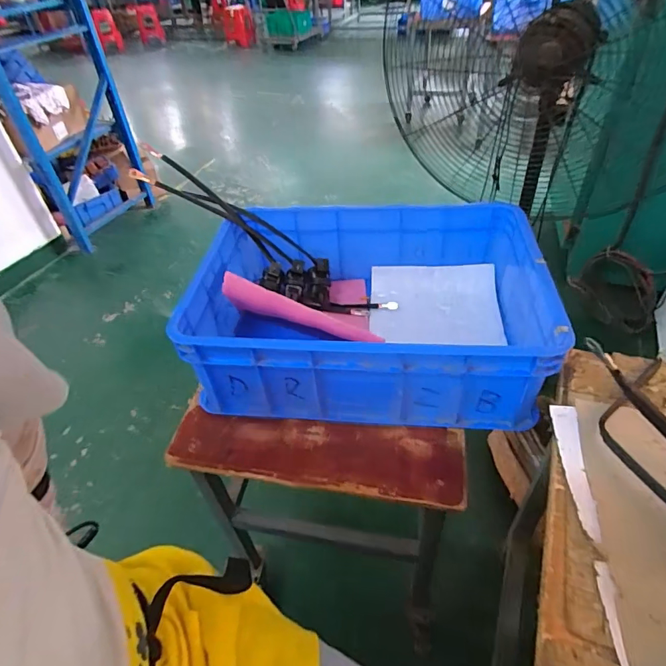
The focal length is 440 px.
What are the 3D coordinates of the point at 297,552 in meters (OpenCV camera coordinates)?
(-0.102, 0.619, 1.248)

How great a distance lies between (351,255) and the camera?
1040 millimetres

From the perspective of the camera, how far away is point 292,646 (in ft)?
1.51

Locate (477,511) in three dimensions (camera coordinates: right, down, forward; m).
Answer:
(0.421, 0.521, 1.306)

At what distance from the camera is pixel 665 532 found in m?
0.54

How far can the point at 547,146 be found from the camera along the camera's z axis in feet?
3.90

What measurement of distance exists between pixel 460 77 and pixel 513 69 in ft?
0.41

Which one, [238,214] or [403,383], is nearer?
[403,383]

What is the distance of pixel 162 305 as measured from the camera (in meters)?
2.30

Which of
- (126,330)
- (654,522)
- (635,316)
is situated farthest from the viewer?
(126,330)

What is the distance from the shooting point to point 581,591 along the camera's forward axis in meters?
0.50

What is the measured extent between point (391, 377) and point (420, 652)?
77.4 cm

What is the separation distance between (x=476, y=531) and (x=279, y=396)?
0.82 meters

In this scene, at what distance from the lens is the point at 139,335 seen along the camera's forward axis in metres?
2.14

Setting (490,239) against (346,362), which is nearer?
(346,362)

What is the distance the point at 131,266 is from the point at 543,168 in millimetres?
2202

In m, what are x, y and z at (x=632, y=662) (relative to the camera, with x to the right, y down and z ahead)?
(0.298, 0.328, 0.453)

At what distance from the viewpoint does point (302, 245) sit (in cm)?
102.4

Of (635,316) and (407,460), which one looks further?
(635,316)

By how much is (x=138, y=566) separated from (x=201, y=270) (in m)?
0.51

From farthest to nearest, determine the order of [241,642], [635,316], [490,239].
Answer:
[635,316]
[490,239]
[241,642]

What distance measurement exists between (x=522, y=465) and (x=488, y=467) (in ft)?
0.34

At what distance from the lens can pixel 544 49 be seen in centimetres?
100.2
